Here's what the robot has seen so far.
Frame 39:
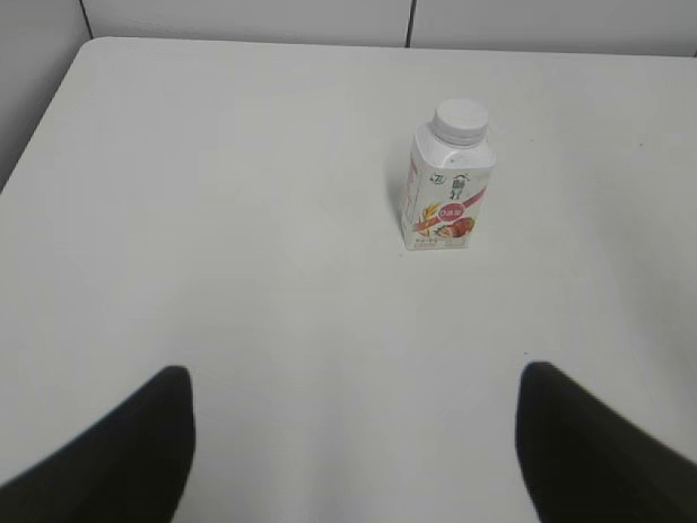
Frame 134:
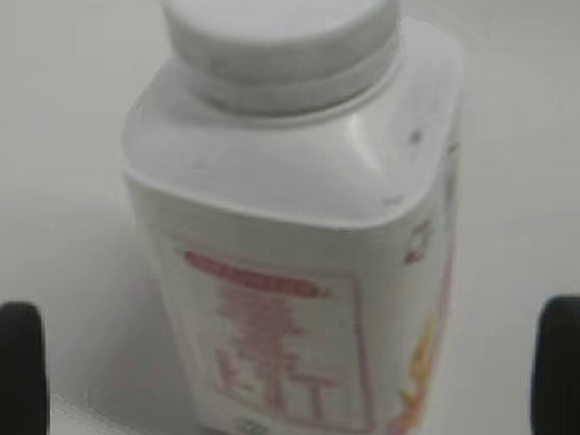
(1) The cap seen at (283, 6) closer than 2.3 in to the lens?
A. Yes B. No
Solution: B
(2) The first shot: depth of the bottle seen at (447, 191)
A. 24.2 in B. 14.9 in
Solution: B
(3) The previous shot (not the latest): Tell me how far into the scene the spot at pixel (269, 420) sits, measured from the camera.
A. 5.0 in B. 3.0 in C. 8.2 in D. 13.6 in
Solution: D
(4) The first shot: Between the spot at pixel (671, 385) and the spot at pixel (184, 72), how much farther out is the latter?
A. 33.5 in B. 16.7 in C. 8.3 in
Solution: C
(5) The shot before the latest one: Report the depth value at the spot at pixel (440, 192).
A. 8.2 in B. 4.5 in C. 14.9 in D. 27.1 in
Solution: C
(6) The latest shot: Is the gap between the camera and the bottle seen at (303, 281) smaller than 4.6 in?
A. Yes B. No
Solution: B
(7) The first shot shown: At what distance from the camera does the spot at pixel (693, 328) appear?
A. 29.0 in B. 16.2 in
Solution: B
